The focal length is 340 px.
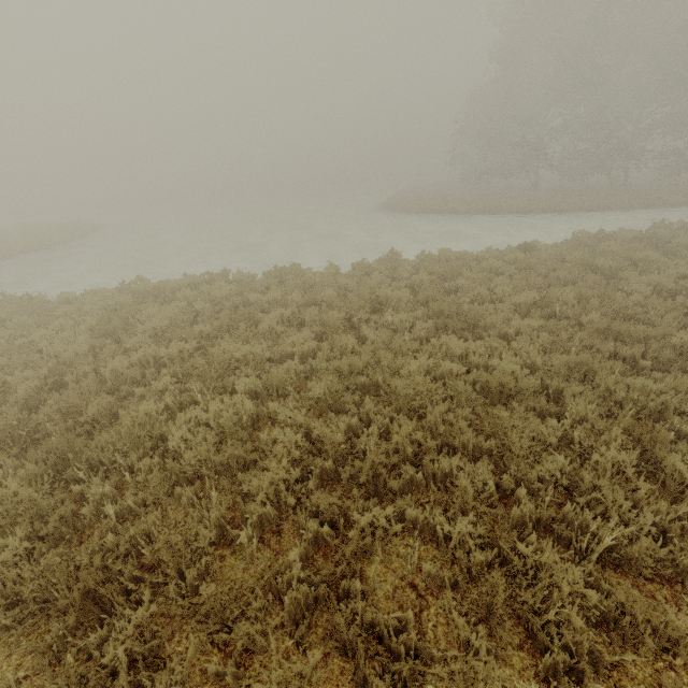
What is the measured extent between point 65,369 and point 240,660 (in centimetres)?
633

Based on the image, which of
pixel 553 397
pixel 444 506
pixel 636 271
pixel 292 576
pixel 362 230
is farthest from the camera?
pixel 362 230

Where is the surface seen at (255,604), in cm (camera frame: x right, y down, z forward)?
(-68, 201, 265)

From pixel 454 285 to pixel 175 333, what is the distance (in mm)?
7453

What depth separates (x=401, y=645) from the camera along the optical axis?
2629 mm

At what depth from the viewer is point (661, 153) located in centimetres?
2767

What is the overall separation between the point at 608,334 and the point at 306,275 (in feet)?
27.0

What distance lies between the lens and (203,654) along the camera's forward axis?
9.36 feet

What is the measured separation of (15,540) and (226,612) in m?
2.54

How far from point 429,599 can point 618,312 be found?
7.56 meters

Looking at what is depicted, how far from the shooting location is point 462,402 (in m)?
5.33

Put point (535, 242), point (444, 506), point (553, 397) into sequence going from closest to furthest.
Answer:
point (444, 506)
point (553, 397)
point (535, 242)

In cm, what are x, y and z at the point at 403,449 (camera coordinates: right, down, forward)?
(76, 135, 440)

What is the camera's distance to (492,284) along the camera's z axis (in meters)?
9.58

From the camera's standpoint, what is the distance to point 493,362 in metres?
6.10

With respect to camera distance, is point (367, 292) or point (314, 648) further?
point (367, 292)

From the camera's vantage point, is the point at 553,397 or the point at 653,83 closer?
the point at 553,397

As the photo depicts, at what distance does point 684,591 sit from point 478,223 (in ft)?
75.3

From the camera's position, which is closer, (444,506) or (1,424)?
(444,506)

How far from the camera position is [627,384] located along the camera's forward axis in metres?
5.78

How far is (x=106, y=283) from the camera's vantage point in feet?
48.9
